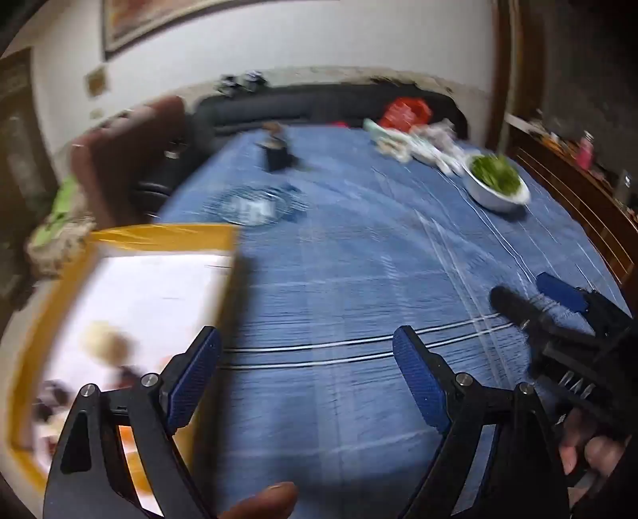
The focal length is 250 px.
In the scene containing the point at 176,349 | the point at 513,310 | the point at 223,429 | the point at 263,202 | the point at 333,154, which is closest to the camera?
the point at 223,429

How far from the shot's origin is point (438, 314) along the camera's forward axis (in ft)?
0.74

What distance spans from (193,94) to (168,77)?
0.889 feet

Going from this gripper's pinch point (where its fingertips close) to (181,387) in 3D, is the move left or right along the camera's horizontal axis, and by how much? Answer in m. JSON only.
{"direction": "left", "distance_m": 0.042}

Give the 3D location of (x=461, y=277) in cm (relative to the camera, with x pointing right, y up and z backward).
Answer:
(19.4, -2.0, -26.5)

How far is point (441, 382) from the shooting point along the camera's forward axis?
67 mm

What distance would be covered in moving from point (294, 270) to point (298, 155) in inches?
14.03

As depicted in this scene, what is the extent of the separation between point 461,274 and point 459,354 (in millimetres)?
119

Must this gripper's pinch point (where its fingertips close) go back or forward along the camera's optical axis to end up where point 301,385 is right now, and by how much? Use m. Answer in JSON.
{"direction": "forward", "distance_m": 0.047}

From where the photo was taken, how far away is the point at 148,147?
1.10 metres

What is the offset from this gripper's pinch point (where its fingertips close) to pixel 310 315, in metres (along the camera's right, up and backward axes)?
(0.004, -0.016, -0.097)

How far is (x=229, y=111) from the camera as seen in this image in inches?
48.26

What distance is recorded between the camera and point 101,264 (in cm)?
24.6

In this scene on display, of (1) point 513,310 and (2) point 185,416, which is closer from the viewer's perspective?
(2) point 185,416

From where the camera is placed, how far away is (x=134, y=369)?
164 millimetres

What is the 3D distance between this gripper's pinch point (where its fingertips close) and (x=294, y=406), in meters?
0.08

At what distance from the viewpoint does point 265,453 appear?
0.13 metres

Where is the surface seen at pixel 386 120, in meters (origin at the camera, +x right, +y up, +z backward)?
(0.398, 0.702, -1.030)

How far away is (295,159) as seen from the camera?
504mm

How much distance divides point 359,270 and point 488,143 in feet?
5.69

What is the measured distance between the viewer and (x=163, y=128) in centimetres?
120.0

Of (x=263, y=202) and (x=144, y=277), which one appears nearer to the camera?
(x=144, y=277)

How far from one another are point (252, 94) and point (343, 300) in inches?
60.98

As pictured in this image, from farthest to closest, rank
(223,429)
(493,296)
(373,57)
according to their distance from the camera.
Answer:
(373,57) > (493,296) > (223,429)

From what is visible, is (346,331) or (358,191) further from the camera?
(358,191)

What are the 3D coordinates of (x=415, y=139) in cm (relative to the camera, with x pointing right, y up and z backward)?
(26.6, 30.0, -50.7)

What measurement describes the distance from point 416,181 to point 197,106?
4.663 ft
